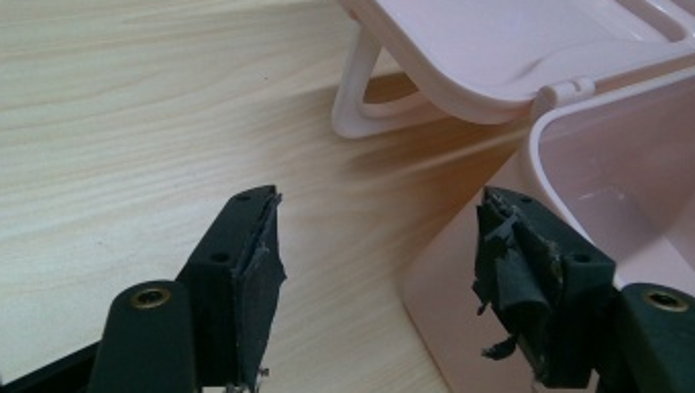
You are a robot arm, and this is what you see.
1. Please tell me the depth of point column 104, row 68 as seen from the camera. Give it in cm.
26.3cm
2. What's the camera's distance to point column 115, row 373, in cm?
5.4cm
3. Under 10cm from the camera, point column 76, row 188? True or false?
False
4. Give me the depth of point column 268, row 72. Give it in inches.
11.6in
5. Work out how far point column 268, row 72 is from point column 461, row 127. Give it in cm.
14.0cm
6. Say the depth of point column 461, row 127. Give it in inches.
12.4in
